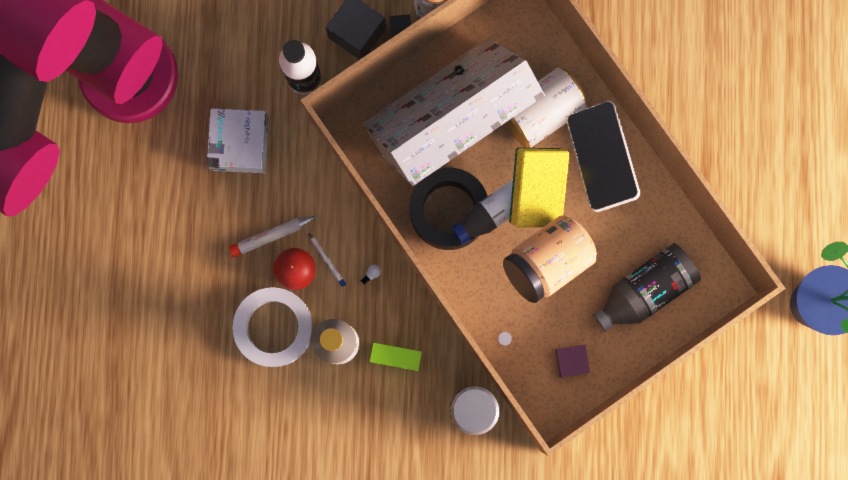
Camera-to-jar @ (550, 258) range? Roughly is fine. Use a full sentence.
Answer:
Relative to the camera, the jar @ (550, 258) sits at a depth of 1.7 meters.
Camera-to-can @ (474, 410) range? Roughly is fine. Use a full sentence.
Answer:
Relative to the camera, the can @ (474, 410) sits at a depth of 1.8 meters.
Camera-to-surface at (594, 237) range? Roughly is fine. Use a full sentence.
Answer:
Relative to the camera, the surface at (594, 237) sits at a depth of 1.9 meters.
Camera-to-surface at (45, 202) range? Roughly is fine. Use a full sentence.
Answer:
Relative to the camera, the surface at (45, 202) sits at a depth of 1.9 meters.
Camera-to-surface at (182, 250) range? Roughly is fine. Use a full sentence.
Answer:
Relative to the camera, the surface at (182, 250) sits at a depth of 1.9 meters.
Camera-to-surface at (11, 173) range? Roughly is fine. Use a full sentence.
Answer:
Relative to the camera, the surface at (11, 173) sits at a depth of 1.6 meters.
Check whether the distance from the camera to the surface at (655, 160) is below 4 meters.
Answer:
Yes
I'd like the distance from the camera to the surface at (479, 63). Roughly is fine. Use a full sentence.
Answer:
From the viewpoint of this photo, the surface at (479, 63) is 1.9 meters away.
